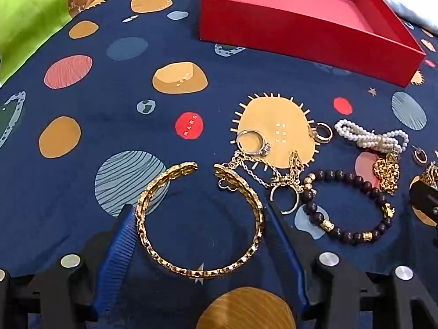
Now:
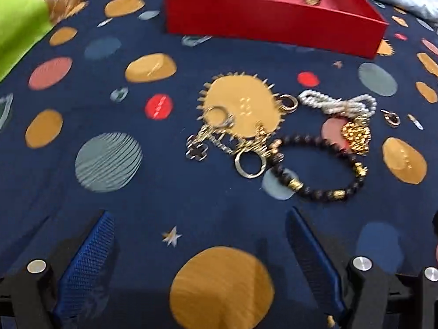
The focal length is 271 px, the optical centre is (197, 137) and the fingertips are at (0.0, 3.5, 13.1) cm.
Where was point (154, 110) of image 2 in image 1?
[184, 128]
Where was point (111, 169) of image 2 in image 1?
[135, 194]
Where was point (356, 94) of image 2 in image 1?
[389, 128]
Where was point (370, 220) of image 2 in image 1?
[392, 264]
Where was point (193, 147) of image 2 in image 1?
[226, 176]
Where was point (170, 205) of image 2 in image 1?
[198, 239]
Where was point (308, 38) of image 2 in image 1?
[344, 59]
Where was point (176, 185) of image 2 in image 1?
[205, 217]
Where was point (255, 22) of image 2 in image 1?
[290, 36]
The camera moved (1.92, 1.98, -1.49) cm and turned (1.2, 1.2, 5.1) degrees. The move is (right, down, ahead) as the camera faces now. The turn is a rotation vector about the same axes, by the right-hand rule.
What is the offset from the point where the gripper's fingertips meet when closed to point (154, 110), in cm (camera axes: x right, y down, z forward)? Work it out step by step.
Same point in image 1: (184, 128)
Lens distortion: small
Corrected for the turn = (184, 128) rotated by (-1.2, -1.2, -5.1) degrees = (178, 135)
Shift in y = 135 - 110 = 25 px
Pixels from centre = 135 - 137 = -2 px
Depth = (focal length * move down - pixels from centre * move ahead) / shift = (271 * 1.98 - (-2) * (-1.49)) / 25 = (536.58 - 2.98) / 25 = 533.6 / 25 = 21.3 cm
Right of the camera = (x - centre x) * depth / focal length = (154 - 197) * 21.3 / 271 = -3.4 cm
Down from the camera = (y - centre y) * depth / focal length = (110 - 137) * 21.3 / 271 = -2.1 cm
Offset = (right, down, depth) - fingertips = (-3.4, -2.1, 21.3) - (0.0, 3.5, 13.1) = (-3.4, -5.6, 8.2) cm
Between the fingers? no
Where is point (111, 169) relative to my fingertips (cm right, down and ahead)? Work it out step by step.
Same point in image 1: (135, 194)
Lens distortion: small
Corrected for the turn = (135, 194) rotated by (-1.2, -1.2, -5.1) degrees = (134, 206)
Shift in y = 206 - 169 = 37 px
Pixels from centre = 206 - 137 = 69 px
Depth = (focal length * move down - pixels from centre * move ahead) / shift = (271 * 1.98 - 69 * (-1.49)) / 37 = (536.58 - (-102.81)) / 37 = 639.39 / 37 = 17.3 cm
Right of the camera ~ -5.7 cm
Down from the camera ~ 2.2 cm
Offset = (right, down, depth) - fingertips = (-5.7, 2.2, 17.3) - (0.0, 3.5, 13.1) = (-5.7, -1.3, 4.2) cm
Between the fingers? no
